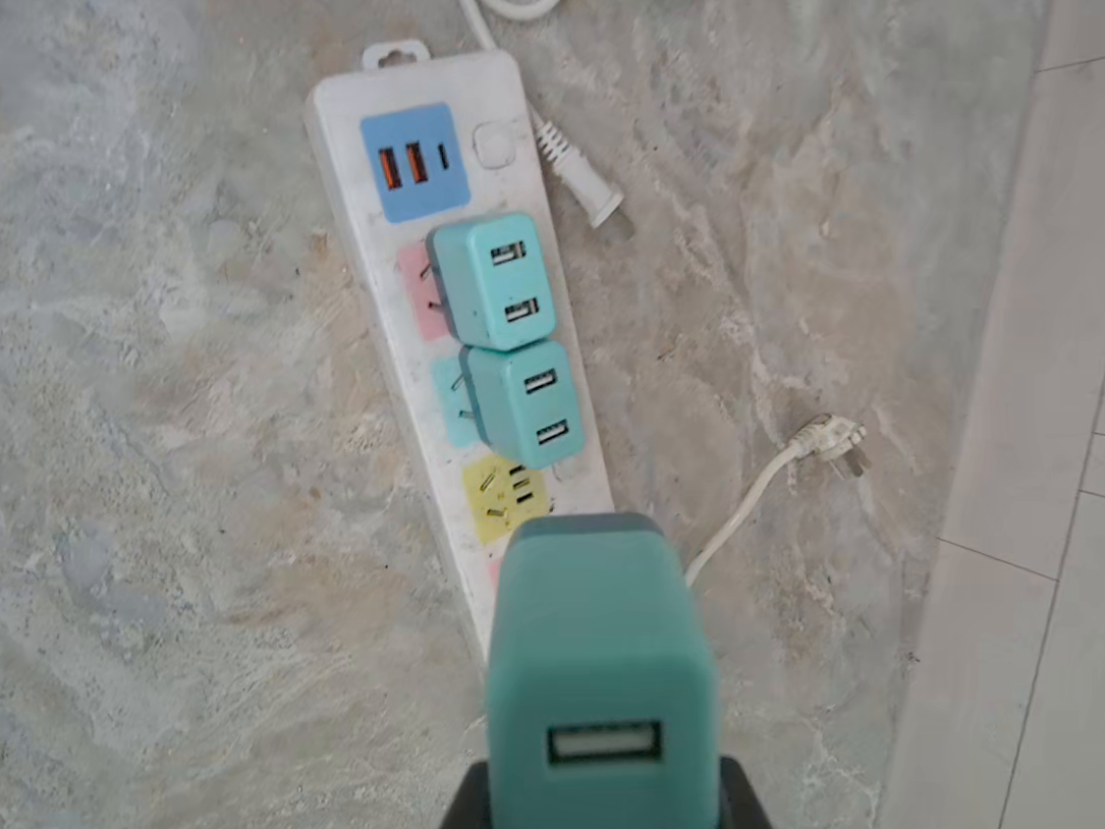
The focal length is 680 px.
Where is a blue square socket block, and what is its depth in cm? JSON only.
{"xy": [408, 139], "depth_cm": 25.8}
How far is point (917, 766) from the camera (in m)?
0.532
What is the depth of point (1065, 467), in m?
0.457
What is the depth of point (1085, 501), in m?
0.446
